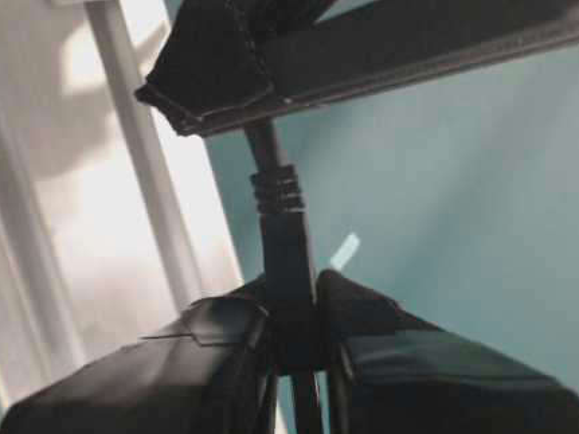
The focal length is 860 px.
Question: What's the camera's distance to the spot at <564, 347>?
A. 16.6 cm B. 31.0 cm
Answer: B.

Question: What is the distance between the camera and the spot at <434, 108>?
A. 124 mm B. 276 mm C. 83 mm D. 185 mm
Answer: B.

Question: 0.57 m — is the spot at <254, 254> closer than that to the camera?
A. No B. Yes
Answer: B.

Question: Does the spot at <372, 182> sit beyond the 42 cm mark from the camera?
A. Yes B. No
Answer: B.

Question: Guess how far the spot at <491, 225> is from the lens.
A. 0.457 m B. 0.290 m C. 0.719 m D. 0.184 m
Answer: B.

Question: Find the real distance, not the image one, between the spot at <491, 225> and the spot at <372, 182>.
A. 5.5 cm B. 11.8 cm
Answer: A.

